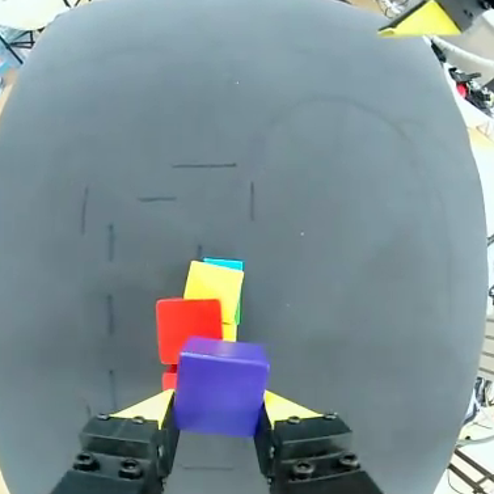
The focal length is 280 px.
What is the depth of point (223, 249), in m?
0.24
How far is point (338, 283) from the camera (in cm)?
24.0
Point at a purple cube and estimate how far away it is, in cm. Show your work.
Pixel: (222, 385)
Edge pixels: (175, 381), (264, 393)
Apparent span = √((264 - 175)² + (393 - 381)²) = 90 px
True span ≈ 3.1 cm
Depth = focal length × true span / apparent span = 280 × 3.1 / 90 = 9.6 cm
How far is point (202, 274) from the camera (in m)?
0.15
